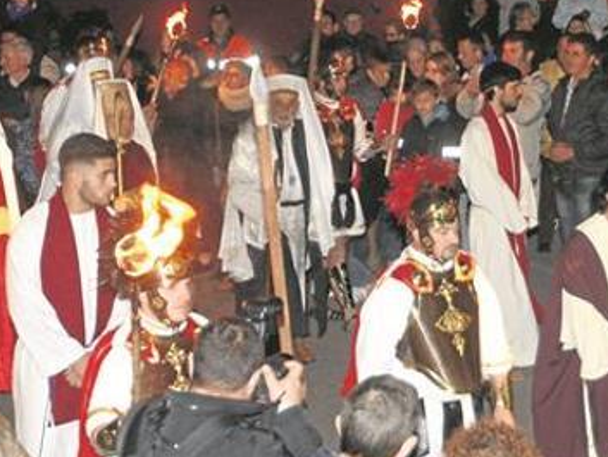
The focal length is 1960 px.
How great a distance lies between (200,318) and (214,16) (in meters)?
9.75

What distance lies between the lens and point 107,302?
902 centimetres

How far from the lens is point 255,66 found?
9.58m

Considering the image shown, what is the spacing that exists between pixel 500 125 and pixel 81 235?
376 centimetres

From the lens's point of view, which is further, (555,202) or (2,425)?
(555,202)

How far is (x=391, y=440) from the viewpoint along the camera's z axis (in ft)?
19.1

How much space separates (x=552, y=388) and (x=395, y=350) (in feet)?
2.86

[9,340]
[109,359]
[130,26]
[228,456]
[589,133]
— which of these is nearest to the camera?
[228,456]

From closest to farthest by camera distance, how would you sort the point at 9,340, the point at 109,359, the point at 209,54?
the point at 109,359, the point at 9,340, the point at 209,54

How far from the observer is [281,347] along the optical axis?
905 centimetres

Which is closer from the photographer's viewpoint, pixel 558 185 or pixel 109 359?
pixel 109 359

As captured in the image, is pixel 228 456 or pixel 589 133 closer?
pixel 228 456

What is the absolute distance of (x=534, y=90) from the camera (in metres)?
14.1

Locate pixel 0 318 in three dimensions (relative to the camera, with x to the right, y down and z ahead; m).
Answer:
(-1.63, 0.48, 10.58)

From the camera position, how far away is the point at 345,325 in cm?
1366

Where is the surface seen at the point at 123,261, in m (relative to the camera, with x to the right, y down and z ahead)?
(-0.71, 0.13, 7.73)

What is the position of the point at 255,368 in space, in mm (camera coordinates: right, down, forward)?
(-156, 453, 6345)

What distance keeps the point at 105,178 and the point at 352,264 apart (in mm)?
5216

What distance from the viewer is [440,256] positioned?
27.7 feet

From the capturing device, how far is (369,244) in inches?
578

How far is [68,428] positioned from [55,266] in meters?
0.74

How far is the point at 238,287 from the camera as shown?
13093 mm

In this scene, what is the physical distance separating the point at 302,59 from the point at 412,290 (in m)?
9.10
